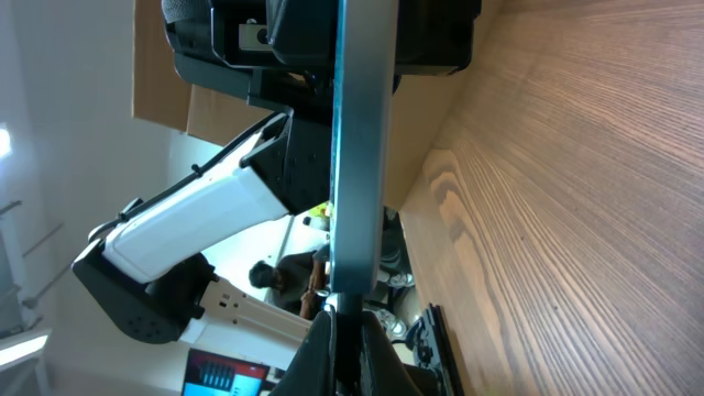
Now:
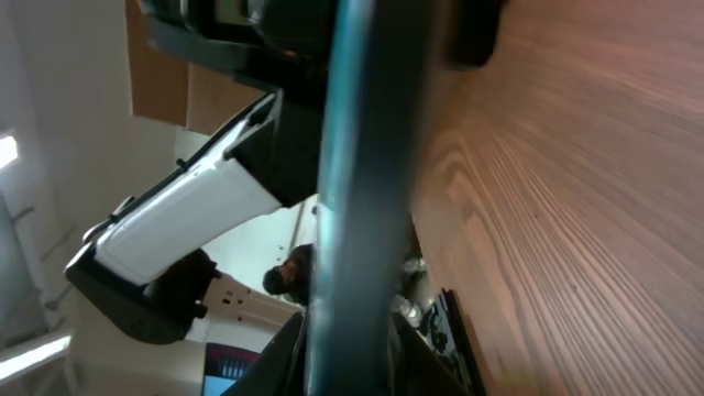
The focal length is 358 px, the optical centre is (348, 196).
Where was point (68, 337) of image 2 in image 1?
[44, 336]
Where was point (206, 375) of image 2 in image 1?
[186, 383]
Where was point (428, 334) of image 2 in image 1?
[414, 348]
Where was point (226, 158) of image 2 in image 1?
[242, 167]
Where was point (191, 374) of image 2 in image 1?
[171, 381]
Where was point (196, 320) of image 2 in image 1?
[192, 321]
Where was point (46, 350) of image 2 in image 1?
[20, 349]
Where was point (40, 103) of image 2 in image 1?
[36, 99]
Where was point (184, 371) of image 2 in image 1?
[163, 377]
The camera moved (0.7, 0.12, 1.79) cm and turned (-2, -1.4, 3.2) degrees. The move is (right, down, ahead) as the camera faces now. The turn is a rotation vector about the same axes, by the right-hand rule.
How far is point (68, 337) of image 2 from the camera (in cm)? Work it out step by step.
Same point in image 1: (44, 336)
Lens distortion: small
Without the rotation = (44, 336) rotated by (2, 1.4, -3.2) degrees = (70, 335)
Shift in x = 70 - 68 = 2 px, too small to triangulate
Depth by eye ~ 300.7 cm
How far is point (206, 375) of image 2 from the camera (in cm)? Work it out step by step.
Same point in image 1: (186, 383)
Lens distortion: small
Without the rotation = (186, 383) rotated by (2, 1.4, -3.2) degrees = (209, 374)
Shift in x = 209 - 206 = 3 px, too small to triangulate
Depth by eye ~ 148.1 cm
